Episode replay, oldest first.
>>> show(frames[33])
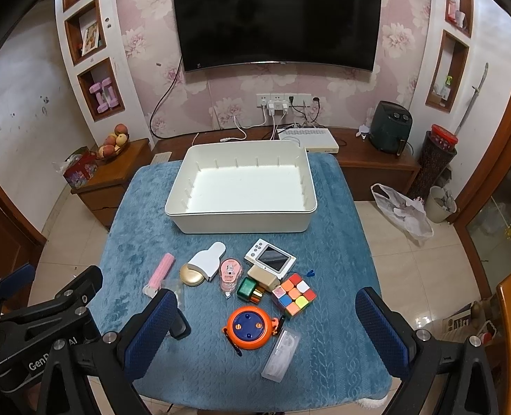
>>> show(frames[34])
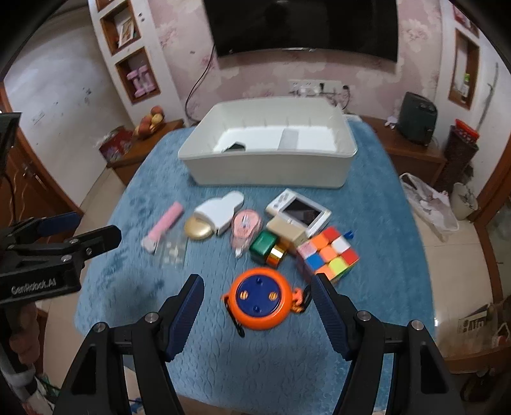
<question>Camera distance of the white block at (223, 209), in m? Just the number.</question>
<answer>0.308</answer>
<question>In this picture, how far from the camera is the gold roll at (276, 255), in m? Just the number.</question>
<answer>0.248</answer>
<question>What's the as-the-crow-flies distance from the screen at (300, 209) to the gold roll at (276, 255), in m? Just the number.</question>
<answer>0.084</answer>
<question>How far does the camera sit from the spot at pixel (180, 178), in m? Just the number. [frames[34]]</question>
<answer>0.415</answer>
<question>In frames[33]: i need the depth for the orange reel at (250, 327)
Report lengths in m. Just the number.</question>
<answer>0.312</answer>
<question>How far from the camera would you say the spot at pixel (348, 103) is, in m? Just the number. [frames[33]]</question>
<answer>1.183</answer>
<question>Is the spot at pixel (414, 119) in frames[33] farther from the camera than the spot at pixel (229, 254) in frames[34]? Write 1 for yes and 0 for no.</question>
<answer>1</answer>
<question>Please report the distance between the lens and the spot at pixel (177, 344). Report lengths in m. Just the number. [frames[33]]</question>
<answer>0.321</answer>
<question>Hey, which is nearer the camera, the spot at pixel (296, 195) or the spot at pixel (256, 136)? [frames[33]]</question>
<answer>spot at pixel (296, 195)</answer>
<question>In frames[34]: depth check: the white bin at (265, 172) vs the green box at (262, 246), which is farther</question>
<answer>white bin</answer>
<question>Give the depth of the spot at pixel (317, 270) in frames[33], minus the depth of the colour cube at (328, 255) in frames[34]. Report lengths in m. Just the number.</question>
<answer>0.191</answer>
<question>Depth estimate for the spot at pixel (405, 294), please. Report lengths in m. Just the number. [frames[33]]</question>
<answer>0.922</answer>
